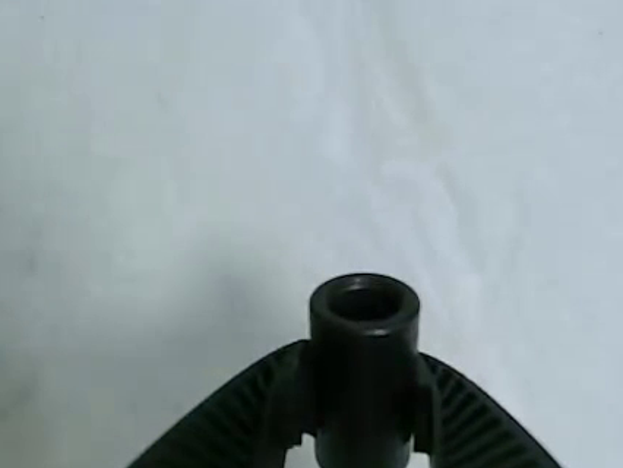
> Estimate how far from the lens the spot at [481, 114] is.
17.4 cm.
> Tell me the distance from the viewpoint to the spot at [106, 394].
17.7 cm.
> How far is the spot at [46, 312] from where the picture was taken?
18.3 cm.
